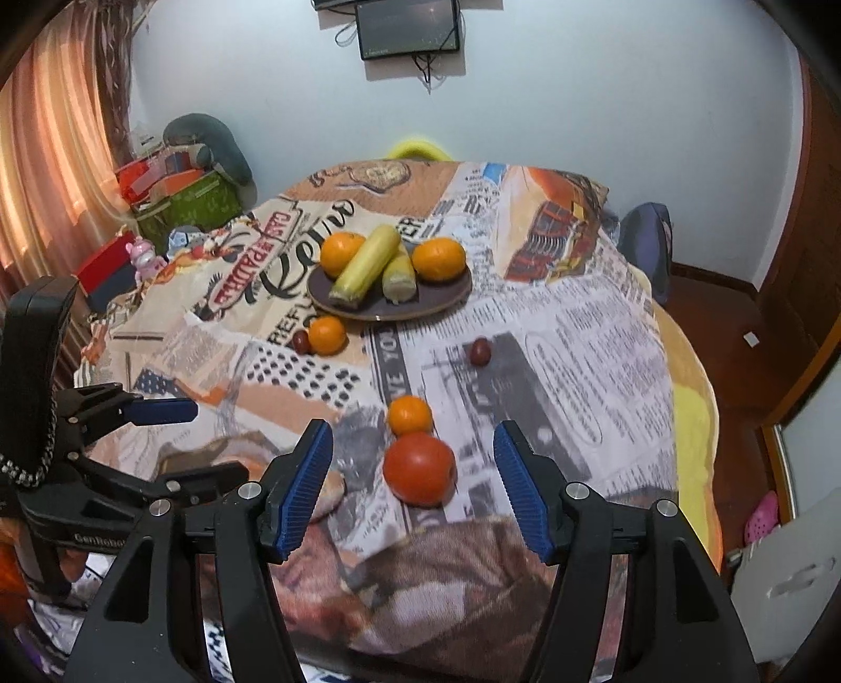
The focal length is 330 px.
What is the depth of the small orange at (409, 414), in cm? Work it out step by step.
Actual size: about 3.3 cm
Edges: (387, 419), (431, 411)
Apparent size = sqrt((431 - 387)^2 + (419 - 411)^2) = 45 px
Distance from the camera = focal length * actual size / apparent size = 330 * 3.3 / 45 = 24.2 cm
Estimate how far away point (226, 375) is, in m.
0.30
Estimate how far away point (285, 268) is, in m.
0.44
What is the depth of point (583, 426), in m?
0.23
